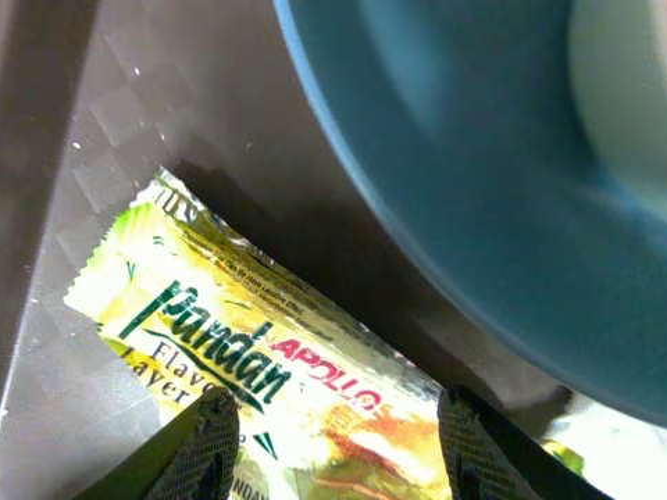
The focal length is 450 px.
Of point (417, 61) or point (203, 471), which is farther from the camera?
point (417, 61)

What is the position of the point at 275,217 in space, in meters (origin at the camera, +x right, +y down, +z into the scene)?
(-0.015, -0.008, 0.118)

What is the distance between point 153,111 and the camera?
0.115 metres

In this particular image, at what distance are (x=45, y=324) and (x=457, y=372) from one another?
11.1 centimetres

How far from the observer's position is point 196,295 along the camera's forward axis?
0.368ft

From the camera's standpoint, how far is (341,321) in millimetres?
115

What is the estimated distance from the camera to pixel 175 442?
2.78 inches

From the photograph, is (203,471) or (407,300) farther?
(407,300)

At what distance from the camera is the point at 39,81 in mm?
113

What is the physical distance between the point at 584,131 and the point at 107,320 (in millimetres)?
128

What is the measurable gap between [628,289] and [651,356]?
0.018 m

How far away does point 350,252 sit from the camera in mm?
119

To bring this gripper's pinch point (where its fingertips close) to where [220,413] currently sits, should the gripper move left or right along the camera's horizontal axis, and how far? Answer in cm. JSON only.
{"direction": "left", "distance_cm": 2.2}

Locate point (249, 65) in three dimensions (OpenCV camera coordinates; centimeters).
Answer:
(-2.1, -4.7, 11.4)

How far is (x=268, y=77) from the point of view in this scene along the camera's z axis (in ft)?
0.376

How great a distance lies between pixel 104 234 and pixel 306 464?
79 millimetres

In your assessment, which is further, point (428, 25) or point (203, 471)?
point (428, 25)

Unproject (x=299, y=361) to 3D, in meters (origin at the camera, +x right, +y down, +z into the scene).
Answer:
(-0.008, 0.028, 0.113)

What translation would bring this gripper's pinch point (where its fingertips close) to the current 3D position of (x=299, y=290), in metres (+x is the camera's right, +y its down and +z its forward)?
(-0.008, -0.024, 0.020)

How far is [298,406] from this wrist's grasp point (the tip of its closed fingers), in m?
0.022

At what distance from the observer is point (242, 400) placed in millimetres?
115

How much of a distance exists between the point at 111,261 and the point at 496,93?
0.104 m

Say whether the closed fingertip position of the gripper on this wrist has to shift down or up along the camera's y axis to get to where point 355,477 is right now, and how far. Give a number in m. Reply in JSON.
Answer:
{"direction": "down", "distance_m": 0.025}

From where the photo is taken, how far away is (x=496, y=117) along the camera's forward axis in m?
0.109
